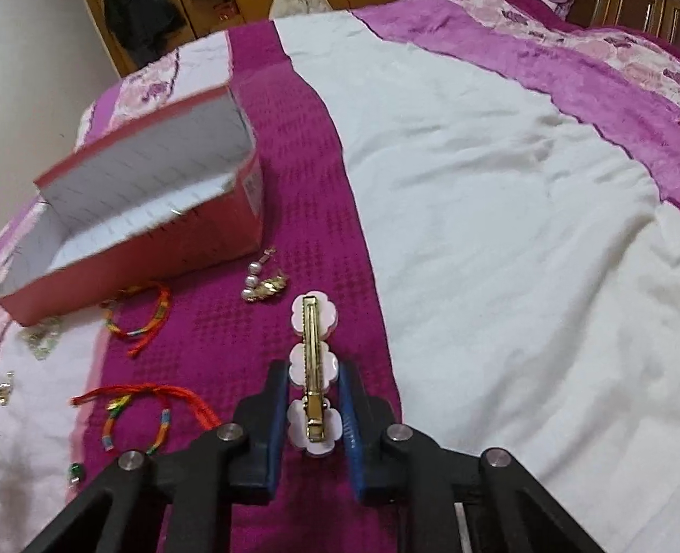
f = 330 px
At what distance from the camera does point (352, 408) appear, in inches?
3.6 inches
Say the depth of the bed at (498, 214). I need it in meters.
0.184 meters
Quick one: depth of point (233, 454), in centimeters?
6.9 centimeters
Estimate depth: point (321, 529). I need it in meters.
0.095 meters
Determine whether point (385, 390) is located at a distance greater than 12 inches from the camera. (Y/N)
N
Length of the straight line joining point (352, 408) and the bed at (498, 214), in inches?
6.0 inches
